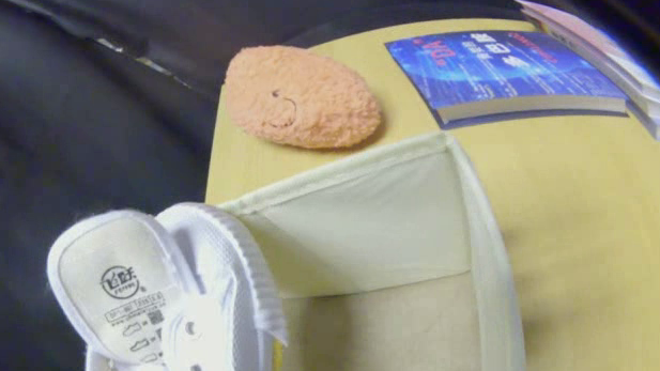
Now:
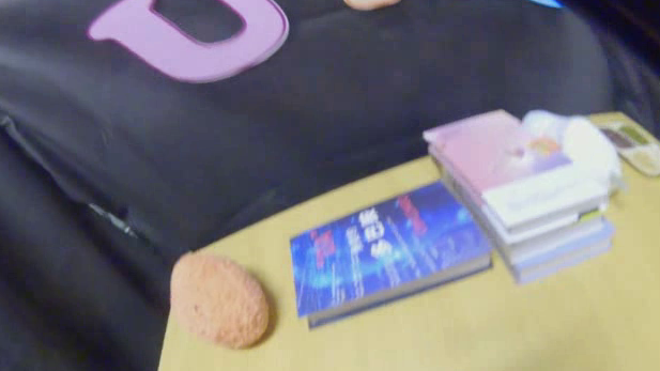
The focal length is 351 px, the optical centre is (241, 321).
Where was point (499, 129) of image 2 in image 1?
out of view
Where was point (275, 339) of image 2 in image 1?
[388, 141]
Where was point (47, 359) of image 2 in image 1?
[48, 211]
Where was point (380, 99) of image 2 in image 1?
out of view
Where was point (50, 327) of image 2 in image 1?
[52, 171]
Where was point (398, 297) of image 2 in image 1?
[551, 112]
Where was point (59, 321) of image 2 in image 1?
[63, 163]
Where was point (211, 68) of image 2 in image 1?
out of view
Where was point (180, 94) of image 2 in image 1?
out of view
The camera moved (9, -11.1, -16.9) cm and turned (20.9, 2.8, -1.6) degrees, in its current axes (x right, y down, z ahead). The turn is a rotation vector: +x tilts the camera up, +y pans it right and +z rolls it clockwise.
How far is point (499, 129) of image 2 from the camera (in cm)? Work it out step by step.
Match in image 1: out of view, so can't triangulate
Depth ≈ 33.7 cm
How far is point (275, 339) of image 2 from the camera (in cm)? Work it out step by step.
Match in image 1: (388, 141)
Lens distortion: too large to triangulate
Depth ≈ 51.5 cm
